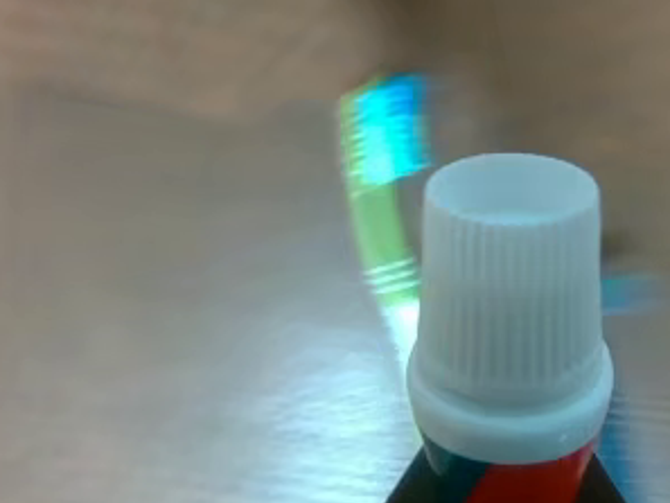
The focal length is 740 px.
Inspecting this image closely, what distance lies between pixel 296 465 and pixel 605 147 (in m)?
0.149

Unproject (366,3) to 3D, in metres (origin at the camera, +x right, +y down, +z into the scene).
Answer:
(0.010, -0.077, 0.226)

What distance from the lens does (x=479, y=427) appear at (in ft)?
0.244

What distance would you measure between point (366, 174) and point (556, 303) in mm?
167

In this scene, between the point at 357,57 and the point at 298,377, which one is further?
the point at 298,377

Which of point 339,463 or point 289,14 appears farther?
point 339,463

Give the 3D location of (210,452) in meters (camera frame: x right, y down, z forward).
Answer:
(-0.040, 0.067, 0.263)

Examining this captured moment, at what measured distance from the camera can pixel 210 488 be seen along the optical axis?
0.870 feet

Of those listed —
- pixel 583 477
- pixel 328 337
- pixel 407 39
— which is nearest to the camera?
pixel 583 477

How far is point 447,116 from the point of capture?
0.229m

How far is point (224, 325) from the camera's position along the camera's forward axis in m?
0.253

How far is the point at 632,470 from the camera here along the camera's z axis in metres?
0.246

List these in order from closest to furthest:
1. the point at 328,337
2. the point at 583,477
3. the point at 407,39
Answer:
the point at 583,477, the point at 407,39, the point at 328,337

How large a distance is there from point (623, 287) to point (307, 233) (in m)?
0.106

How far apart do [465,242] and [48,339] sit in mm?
217

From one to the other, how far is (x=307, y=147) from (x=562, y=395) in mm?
173

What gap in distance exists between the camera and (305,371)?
0.829 feet

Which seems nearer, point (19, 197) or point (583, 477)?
point (583, 477)

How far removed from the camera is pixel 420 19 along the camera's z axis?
0.224 m

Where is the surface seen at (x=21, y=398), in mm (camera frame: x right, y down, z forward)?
(-100, 47, 267)

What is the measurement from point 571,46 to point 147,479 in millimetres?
201

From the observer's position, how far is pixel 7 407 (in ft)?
0.878

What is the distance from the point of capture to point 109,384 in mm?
262
